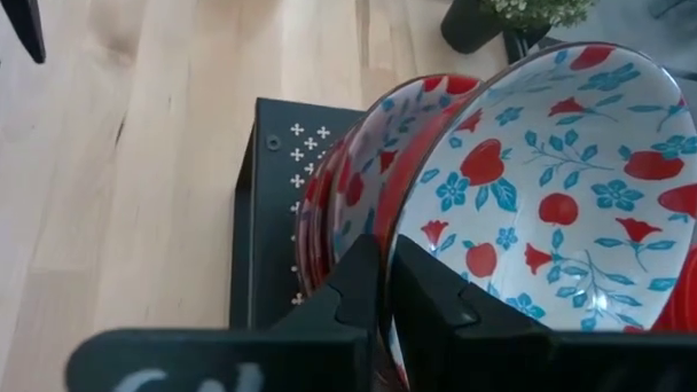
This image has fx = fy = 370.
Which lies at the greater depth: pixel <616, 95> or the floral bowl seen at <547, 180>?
The floral bowl seen at <547, 180>.

